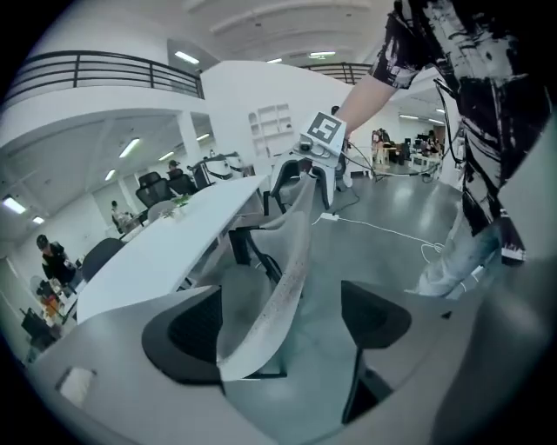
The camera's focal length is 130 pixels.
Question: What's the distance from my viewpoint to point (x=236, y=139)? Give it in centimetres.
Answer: 296.3

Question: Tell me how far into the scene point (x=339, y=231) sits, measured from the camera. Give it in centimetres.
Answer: 141.1

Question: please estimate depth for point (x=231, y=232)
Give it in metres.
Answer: 0.560

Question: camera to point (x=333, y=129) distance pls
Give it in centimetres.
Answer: 21.8

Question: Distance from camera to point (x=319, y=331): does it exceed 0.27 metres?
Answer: Yes

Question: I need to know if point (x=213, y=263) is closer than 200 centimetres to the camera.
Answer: Yes

